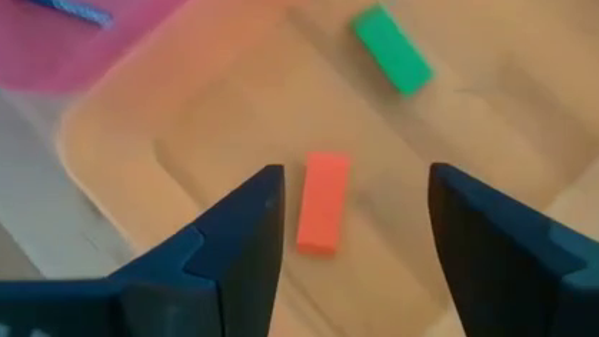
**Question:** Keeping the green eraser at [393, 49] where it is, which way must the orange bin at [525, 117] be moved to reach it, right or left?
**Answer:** Left.

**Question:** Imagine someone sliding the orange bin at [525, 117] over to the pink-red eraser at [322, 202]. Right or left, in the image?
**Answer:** Left.

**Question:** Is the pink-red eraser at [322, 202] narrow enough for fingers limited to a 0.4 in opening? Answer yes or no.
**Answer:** No.

